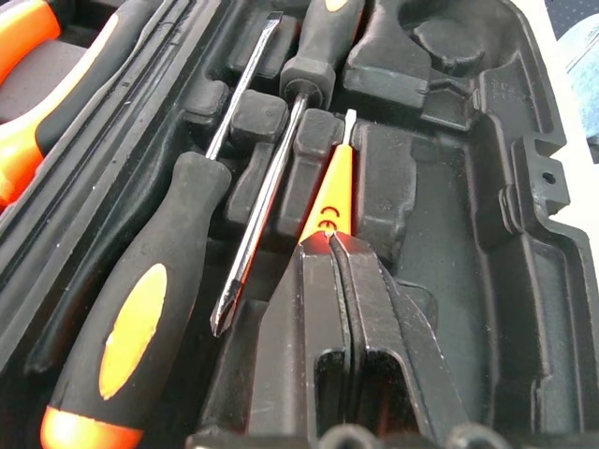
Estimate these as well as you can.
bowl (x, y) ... Not in frame
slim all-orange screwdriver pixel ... (x=333, y=187)
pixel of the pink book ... Can't see any pink book
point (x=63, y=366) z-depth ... 8.6 cm
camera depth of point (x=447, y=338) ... 11.7 cm
